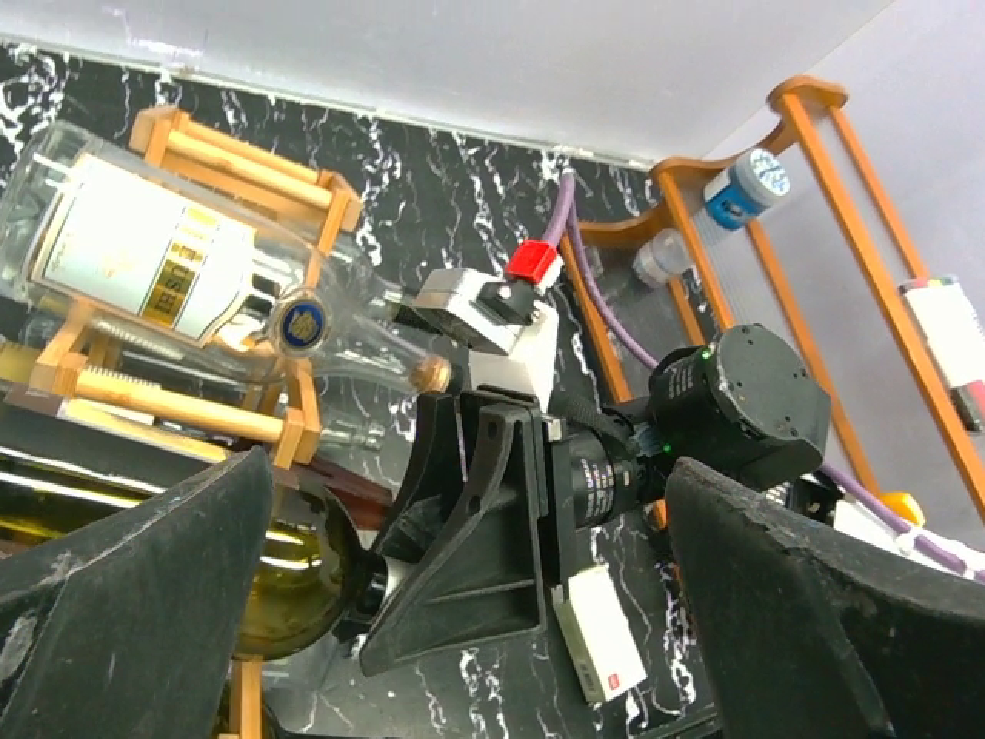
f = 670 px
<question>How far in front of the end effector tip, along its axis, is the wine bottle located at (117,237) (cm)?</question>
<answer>15.3 centimetres.</answer>
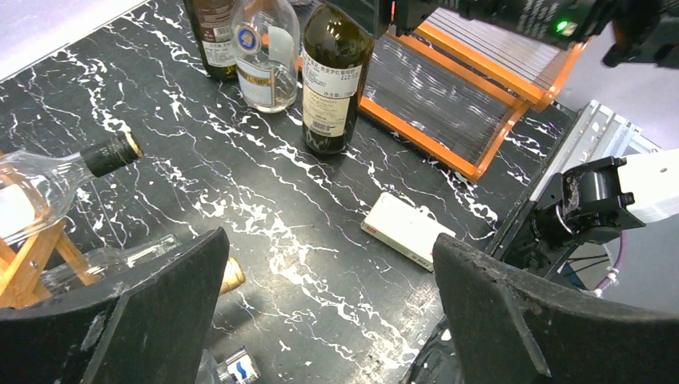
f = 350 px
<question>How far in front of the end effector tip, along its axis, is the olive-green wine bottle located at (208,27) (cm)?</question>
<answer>38.1 centimetres.</answer>
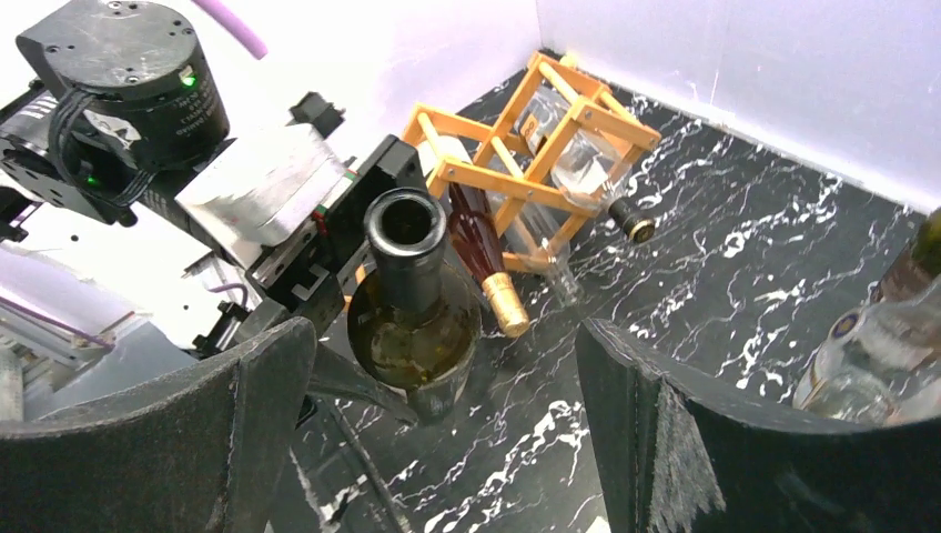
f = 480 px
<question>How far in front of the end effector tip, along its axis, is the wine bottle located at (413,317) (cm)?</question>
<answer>4.4 centimetres.</answer>
